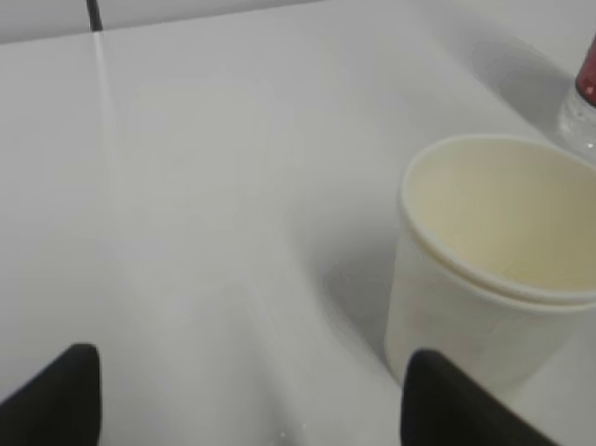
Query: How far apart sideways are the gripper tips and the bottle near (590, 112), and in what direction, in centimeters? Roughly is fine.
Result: Right by 18 cm.
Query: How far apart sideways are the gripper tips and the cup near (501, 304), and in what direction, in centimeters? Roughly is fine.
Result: Right by 7 cm.
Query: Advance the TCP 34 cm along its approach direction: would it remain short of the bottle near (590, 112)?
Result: No.
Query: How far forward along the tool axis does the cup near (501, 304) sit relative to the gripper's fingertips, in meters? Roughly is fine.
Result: 0.04 m.
